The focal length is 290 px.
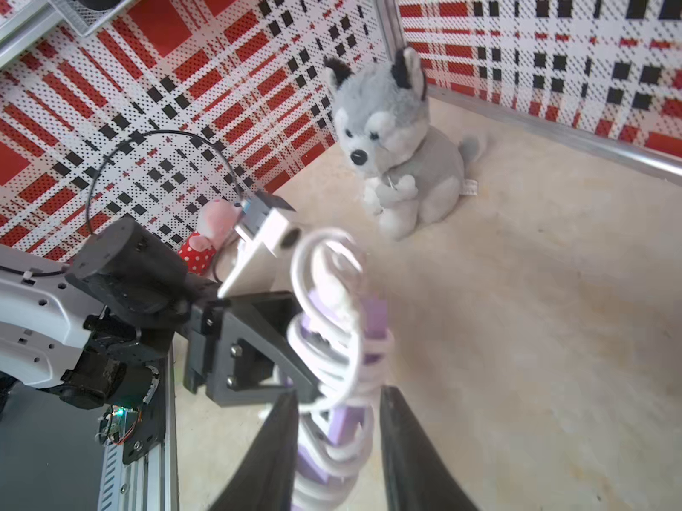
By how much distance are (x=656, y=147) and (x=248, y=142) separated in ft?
2.29

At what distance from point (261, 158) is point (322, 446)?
0.64 metres

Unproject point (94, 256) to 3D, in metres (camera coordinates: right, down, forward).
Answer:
(-0.199, 0.001, 0.227)

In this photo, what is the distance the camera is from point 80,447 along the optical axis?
492mm

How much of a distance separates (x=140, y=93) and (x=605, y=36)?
28.39 inches

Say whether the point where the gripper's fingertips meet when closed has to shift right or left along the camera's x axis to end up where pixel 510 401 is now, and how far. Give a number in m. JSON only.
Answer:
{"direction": "right", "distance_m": 0.170}

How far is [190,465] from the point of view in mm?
394

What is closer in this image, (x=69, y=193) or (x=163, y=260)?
(x=163, y=260)

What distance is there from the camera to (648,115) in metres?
0.38

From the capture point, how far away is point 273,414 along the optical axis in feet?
0.26

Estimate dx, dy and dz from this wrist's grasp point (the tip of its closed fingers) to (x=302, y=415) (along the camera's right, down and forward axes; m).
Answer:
(-0.024, 0.048, 0.092)

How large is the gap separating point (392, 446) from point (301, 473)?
0.16 m

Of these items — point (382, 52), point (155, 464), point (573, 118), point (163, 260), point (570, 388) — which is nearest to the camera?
point (163, 260)

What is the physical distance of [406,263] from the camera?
0.43 metres

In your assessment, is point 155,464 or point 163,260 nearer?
point 163,260

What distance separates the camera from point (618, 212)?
345 millimetres

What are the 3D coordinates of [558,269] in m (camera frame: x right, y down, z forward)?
(0.252, 0.015, 0.338)

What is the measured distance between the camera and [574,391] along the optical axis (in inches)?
10.87

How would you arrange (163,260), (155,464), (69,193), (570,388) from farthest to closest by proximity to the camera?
(69,193), (155,464), (570,388), (163,260)

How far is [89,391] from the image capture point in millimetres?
390

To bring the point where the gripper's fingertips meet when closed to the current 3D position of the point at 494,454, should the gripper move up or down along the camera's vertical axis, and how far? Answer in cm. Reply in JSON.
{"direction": "down", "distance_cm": 12.5}

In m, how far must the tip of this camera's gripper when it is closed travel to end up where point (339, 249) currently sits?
0.10

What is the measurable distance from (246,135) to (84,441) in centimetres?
62.7

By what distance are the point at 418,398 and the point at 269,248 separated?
237mm

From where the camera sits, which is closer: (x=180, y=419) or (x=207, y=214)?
(x=180, y=419)

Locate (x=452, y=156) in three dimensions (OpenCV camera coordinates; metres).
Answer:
(0.156, -0.130, 0.403)

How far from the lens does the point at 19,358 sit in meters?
0.33
